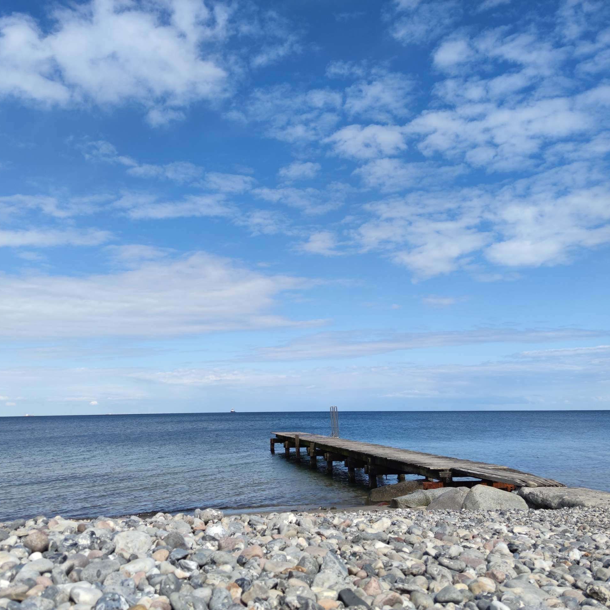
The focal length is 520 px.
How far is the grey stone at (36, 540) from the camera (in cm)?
582.0
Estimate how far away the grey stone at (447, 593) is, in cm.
462.9
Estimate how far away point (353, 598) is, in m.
4.48
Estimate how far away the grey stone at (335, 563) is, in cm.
538.3
